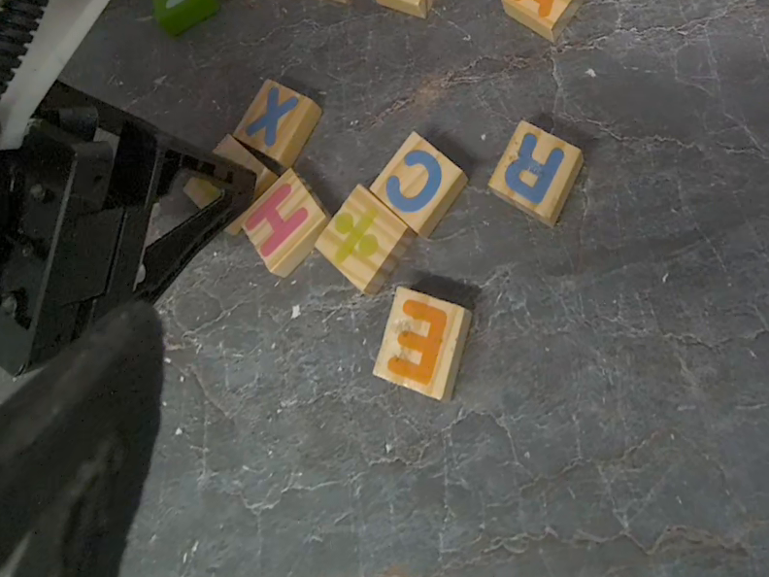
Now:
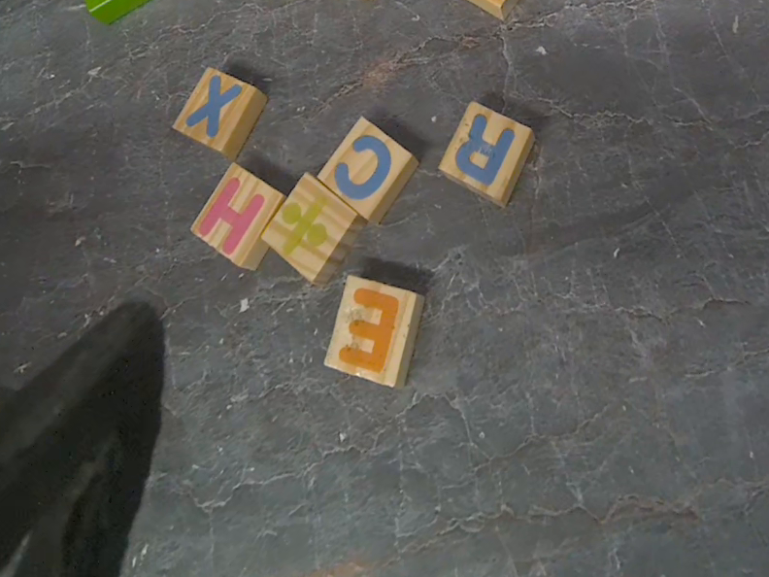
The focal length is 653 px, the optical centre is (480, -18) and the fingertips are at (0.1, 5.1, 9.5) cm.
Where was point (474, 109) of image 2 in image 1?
[523, 128]
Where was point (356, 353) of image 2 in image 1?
[404, 364]
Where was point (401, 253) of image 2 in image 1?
[449, 267]
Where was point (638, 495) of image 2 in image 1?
[686, 527]
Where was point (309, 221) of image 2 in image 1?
[360, 232]
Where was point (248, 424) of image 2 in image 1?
[297, 429]
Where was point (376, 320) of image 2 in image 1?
[424, 332]
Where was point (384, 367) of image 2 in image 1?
[431, 380]
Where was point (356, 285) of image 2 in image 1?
[405, 296]
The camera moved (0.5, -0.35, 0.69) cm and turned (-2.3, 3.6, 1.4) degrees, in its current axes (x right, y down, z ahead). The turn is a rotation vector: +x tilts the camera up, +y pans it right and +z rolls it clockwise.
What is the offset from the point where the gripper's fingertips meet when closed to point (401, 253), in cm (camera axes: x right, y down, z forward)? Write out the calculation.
Match in image 1: (449, 267)
Lens distortion: small
Corrected for the turn = (449, 267) rotated by (2.3, -3.6, -1.4) degrees = (415, 239)
Shift in x = 415 - 401 = 14 px
Pixels from centre = 415 - 480 = -65 px
Depth = (focal length × move right - pixels from centre × move ahead) / shift = (653 × 0.5 - (-65) × 0.69) / 14 = (326.5 - (-44.85)) / 14 = 371.35 / 14 = 26.5 cm
Right of the camera ≈ -3.2 cm
Down from the camera ≈ 10.2 cm
Offset = (right, down, depth) - fingertips = (-3.2, 10.2, 26.5) - (0.1, 5.1, 9.5) = (-3.3, 5.1, 17.0) cm
Between the fingers? no
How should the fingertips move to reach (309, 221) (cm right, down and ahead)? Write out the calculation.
Match in image 1: (360, 232)
Lens distortion: small
Corrected for the turn = (360, 232) rotated by (2.3, -3.6, -1.4) degrees = (325, 209)
Shift in x = 325 - 309 = 16 px
Pixels from centre = 325 - 480 = -155 px
Depth = (focal length × move right - pixels from centre × move ahead) / shift = (653 × 0.5 - (-155) × 0.69) / 16 = (326.5 - (-106.95)) / 16 = 433.45 / 16 = 27.1 cm
Right of the camera ≈ -7.1 cm
Down from the camera ≈ 9.3 cm
Offset = (right, down, depth) - fingertips = (-7.1, 9.3, 27.1) - (0.1, 5.1, 9.5) = (-7.2, 4.2, 17.6) cm
Between the fingers? no
